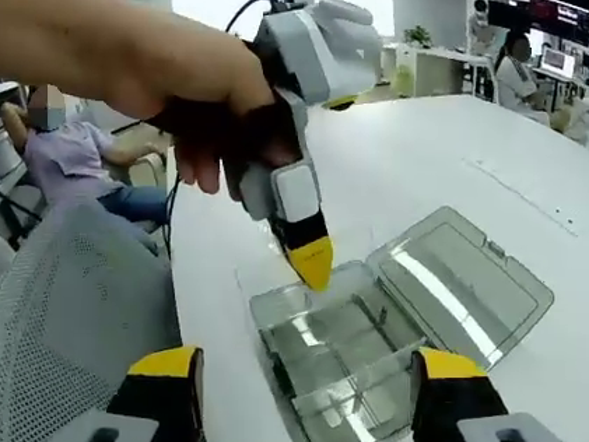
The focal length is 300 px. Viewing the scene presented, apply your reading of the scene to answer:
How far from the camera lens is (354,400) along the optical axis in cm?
21.3

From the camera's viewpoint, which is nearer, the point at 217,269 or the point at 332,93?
the point at 332,93

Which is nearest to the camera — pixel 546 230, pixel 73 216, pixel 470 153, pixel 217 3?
pixel 73 216

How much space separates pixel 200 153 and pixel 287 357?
0.195m

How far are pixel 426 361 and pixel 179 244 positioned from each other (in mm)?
383

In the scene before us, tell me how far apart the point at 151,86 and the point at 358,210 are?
0.353 metres

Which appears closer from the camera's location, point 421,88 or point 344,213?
point 344,213

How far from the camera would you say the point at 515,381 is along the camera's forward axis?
190mm

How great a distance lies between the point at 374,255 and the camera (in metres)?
0.292

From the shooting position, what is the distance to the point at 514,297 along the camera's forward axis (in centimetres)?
20.7

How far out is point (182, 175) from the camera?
18.7 centimetres

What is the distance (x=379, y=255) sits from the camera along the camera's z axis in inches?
11.48

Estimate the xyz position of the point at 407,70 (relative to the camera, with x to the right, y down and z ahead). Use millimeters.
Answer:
(1514, -2016, 3376)

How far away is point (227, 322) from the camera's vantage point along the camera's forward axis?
0.294 metres

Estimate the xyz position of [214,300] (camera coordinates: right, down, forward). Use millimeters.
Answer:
(-91, 91, 321)

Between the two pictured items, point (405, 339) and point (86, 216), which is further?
point (86, 216)

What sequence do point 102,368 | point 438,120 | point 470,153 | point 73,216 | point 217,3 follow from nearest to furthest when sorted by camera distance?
1. point 102,368
2. point 73,216
3. point 470,153
4. point 438,120
5. point 217,3

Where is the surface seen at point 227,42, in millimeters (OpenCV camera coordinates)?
(-36, -96, 134)

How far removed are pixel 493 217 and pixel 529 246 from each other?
81 mm

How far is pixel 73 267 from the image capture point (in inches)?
8.74

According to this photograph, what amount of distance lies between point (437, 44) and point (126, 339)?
5797 mm

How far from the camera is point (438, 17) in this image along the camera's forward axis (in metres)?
3.895

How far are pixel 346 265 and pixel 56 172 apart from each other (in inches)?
45.60
